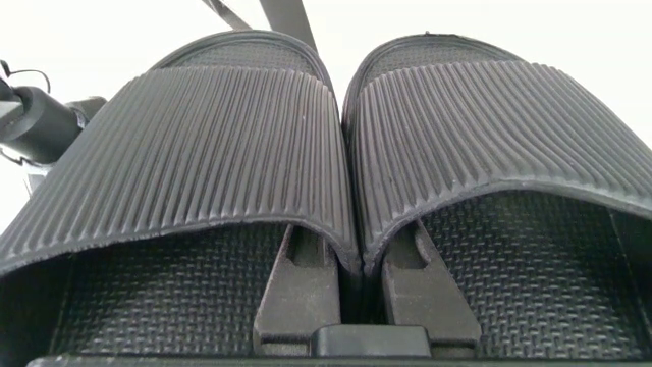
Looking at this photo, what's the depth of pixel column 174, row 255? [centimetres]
9.8 cm
